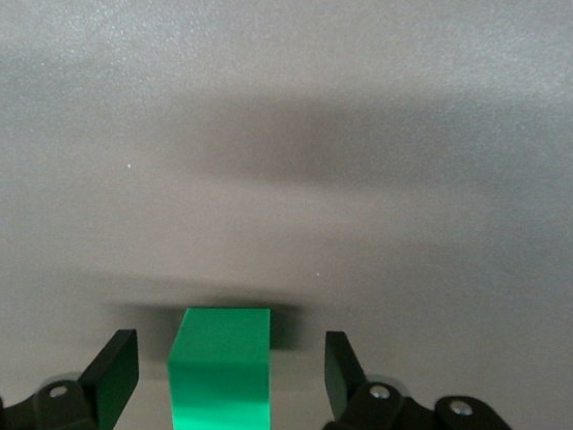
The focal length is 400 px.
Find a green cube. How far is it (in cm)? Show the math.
Location: (222, 385)
Opposite edges: (168, 375), (270, 374)
Size in pixels = √((270 − 168)² + (375 − 374)²) = 102 px
Physical size ≈ 3.5 cm
Depth = focal length × physical size / size in pixels = 400 × 3.5 / 102 = 13.7 cm
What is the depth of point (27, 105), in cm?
14.5
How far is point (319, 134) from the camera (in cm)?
14.5
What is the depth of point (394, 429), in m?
0.098
